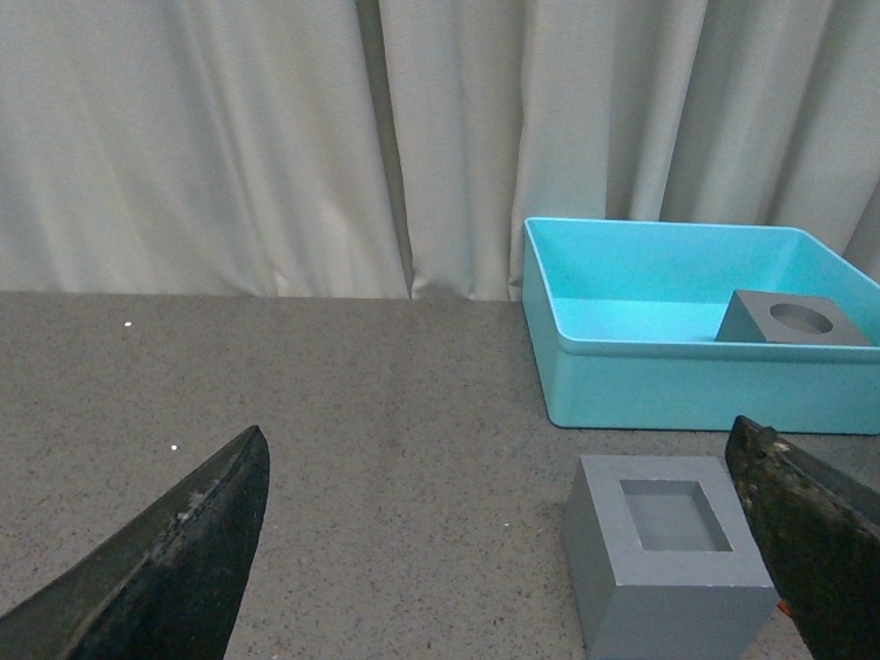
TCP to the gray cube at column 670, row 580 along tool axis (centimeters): 10
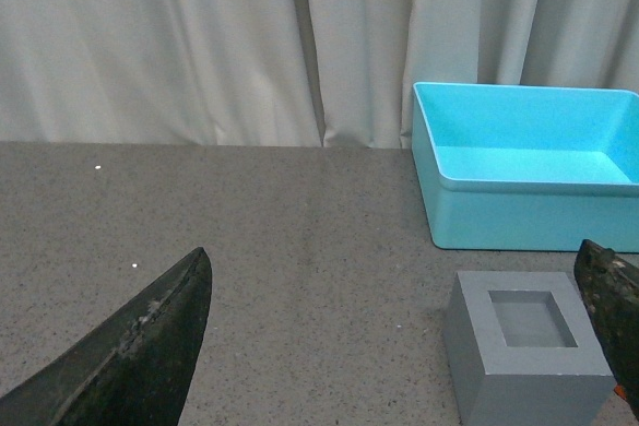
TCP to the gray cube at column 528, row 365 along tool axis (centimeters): 10
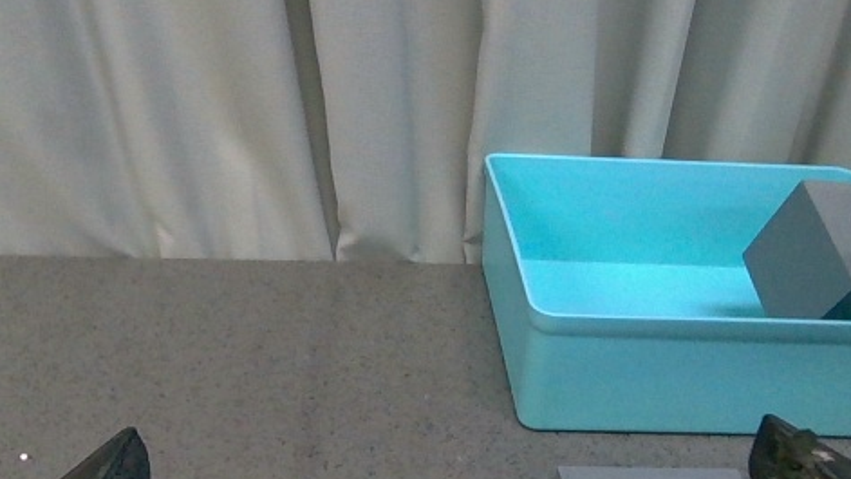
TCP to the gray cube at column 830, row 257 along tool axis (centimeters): 32
